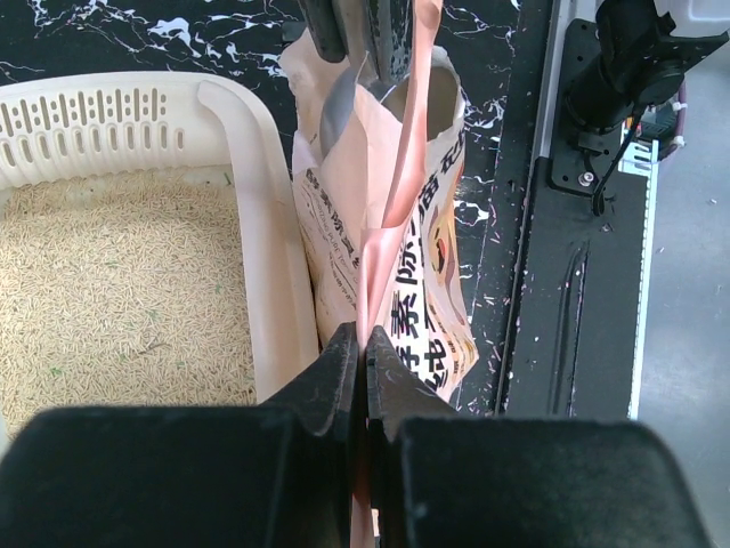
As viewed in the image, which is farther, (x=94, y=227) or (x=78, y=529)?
(x=94, y=227)

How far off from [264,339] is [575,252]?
33.0 cm

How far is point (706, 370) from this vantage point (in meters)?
0.429

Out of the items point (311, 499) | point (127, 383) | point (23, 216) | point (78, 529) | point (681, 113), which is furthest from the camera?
point (681, 113)

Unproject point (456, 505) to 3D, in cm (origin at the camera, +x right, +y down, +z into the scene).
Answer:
(0.6, 1.5, 3.0)

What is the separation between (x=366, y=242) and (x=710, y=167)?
52.1cm

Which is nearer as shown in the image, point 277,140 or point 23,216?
point 277,140

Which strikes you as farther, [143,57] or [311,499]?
[143,57]

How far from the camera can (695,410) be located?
1.379 ft

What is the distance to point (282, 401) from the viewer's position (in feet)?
0.271

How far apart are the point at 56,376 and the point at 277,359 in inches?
9.08

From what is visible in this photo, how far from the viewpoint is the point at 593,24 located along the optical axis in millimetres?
482

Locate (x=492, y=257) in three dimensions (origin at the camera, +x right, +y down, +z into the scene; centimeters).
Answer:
(12.7, -2.1, 44.9)

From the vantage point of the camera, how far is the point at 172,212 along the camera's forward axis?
39.8 centimetres

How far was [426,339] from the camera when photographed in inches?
8.84

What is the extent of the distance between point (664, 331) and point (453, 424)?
492mm

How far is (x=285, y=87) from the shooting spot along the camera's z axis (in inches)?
17.44

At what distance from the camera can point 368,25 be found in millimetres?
147

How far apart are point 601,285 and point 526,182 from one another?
130 mm

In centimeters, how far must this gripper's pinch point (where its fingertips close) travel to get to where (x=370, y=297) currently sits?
2.9

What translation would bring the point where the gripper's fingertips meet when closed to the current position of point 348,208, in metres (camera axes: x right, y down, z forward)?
(-0.005, -0.047, 0.026)

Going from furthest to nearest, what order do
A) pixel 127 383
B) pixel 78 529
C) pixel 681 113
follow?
pixel 681 113 → pixel 127 383 → pixel 78 529

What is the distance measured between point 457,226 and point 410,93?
32.0cm

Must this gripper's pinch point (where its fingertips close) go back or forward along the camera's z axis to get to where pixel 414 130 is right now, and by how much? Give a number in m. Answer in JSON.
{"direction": "back", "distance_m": 0.026}

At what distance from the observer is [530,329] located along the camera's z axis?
42.1 cm

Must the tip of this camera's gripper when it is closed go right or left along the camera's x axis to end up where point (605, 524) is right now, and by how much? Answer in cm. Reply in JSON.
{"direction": "right", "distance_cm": 1.8}

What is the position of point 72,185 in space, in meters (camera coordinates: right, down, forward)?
(-0.267, -0.084, 0.399)
